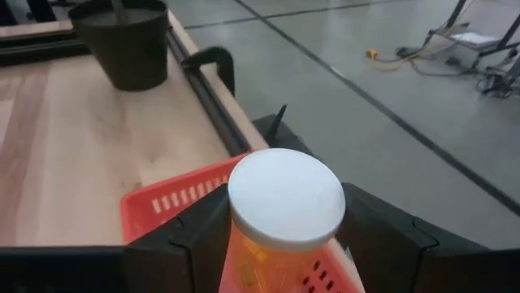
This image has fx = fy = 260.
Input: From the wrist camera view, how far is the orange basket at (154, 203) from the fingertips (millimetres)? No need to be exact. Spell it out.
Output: One hundred forty-one millimetres.
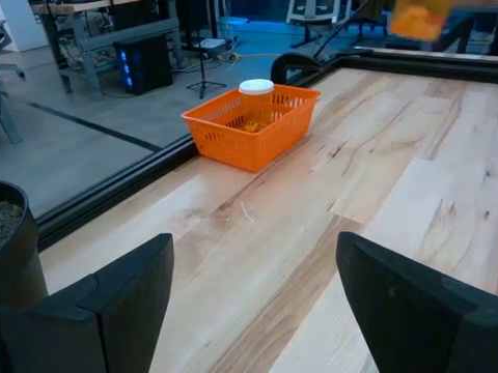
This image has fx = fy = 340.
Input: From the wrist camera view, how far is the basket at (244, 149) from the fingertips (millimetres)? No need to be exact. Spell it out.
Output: Two hundred seventy-two millimetres.
